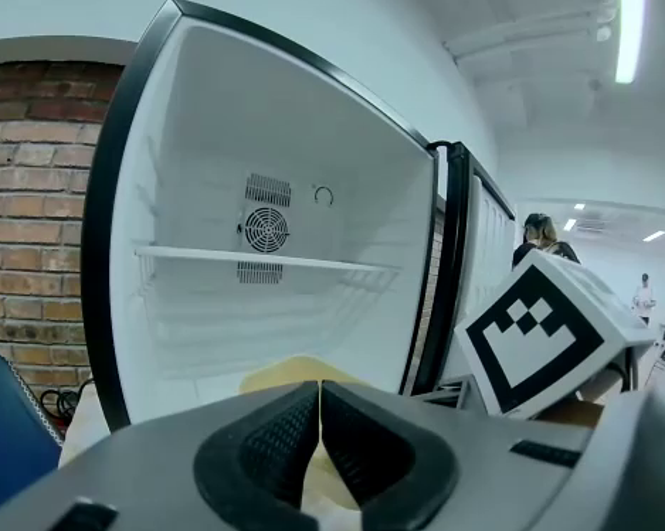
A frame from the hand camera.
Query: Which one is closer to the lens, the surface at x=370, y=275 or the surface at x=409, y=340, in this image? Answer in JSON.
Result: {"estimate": "surface at x=409, y=340"}
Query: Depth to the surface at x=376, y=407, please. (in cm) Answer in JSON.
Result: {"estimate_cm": 7.7}
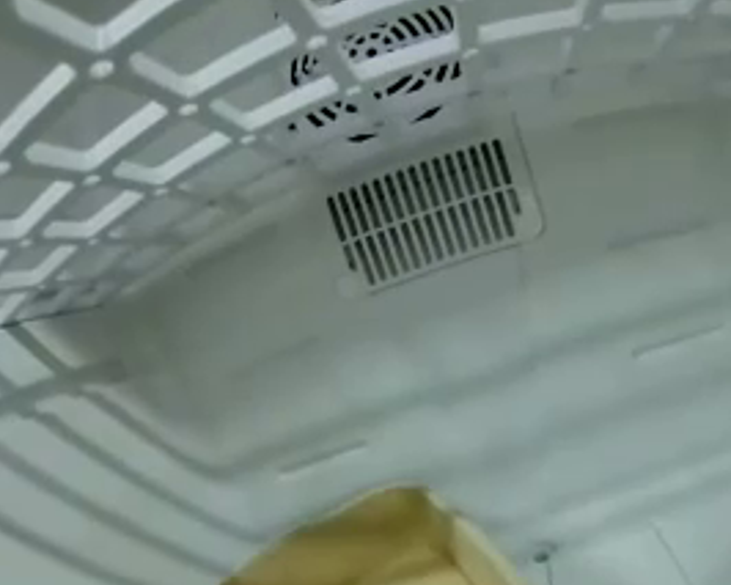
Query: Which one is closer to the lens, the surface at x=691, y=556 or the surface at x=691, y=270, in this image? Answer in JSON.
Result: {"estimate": "surface at x=691, y=556"}
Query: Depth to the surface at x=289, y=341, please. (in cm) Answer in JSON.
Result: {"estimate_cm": 23.6}
